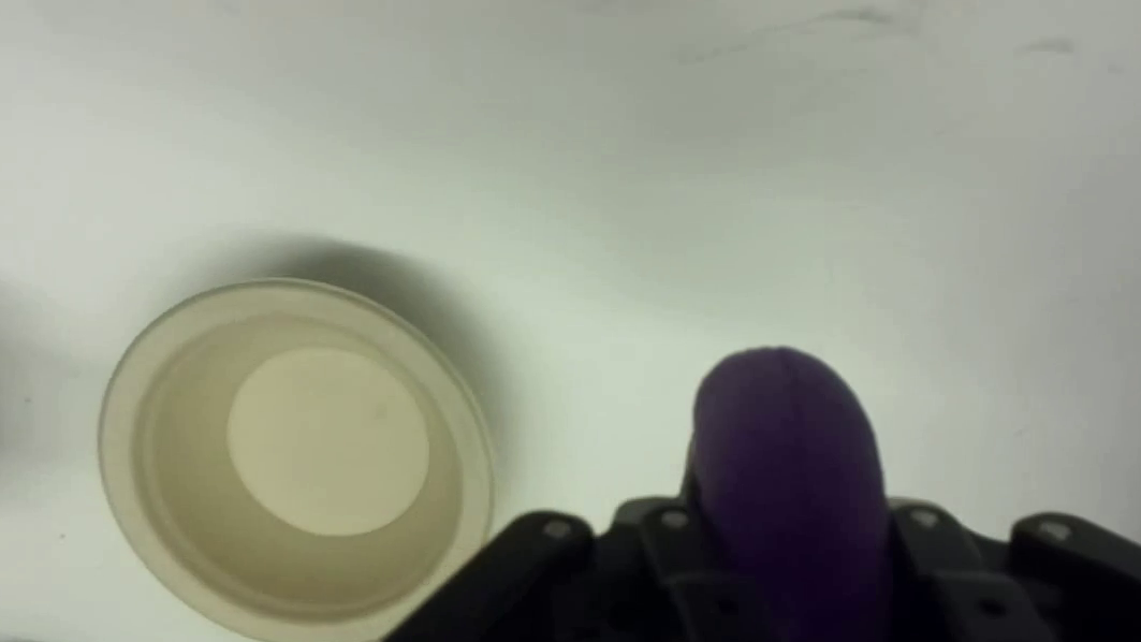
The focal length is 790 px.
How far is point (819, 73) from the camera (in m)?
0.287
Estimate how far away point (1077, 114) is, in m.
0.288
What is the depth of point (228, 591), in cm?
33.1
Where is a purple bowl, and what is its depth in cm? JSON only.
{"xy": [786, 428], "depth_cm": 13.7}
